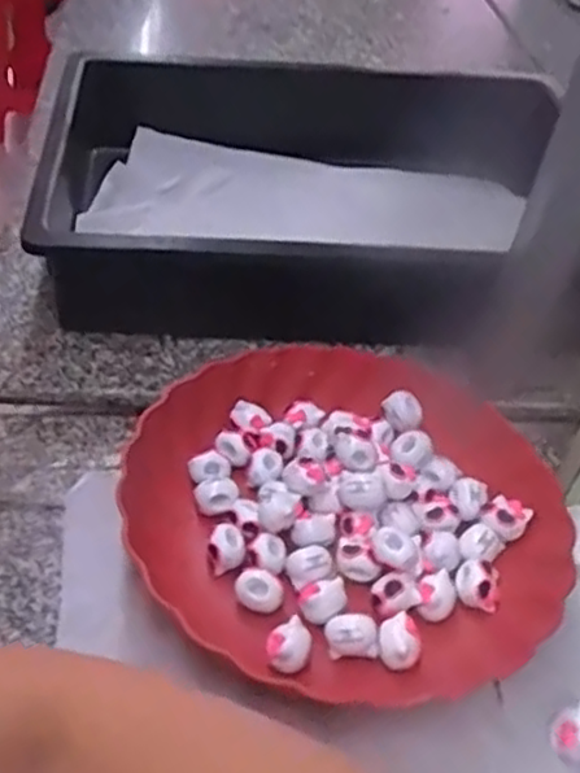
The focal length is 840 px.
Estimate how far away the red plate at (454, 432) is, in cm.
49.2
